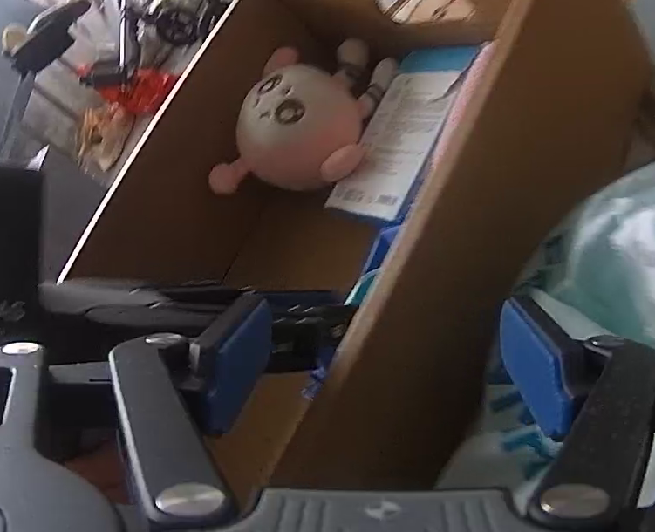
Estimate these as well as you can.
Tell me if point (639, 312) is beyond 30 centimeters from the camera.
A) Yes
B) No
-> B
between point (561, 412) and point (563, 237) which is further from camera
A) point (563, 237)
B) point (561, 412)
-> A
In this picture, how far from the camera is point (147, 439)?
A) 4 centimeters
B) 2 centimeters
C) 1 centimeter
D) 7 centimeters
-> D
